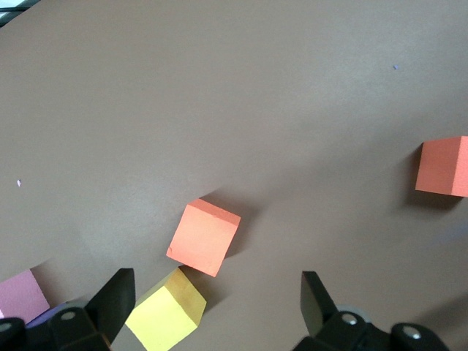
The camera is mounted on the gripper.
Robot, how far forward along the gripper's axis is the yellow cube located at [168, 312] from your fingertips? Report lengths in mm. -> Counting only the direction the gripper points, the yellow cube located at [168, 312] is ahead of the jaw tips by 137 millimeters.
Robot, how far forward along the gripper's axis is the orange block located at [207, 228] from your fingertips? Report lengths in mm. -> Counting only the direction the gripper points, the orange block located at [207, 228] is ahead of the jaw tips by 138 millimeters.
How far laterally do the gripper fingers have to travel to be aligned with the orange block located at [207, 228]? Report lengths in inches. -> For the fingers to line up with the orange block located at [207, 228], the hand should shift 0.8 inches to the left.
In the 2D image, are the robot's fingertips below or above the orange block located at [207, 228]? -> The robot's fingertips appear below the orange block located at [207, 228] in the 2D image.
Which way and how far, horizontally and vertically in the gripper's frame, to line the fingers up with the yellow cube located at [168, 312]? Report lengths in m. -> Aligning the claw with the yellow cube located at [168, 312] in the tool frame takes 0.064 meters to the left and 0.097 meters down.
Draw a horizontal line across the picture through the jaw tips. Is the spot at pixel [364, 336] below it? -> Yes.
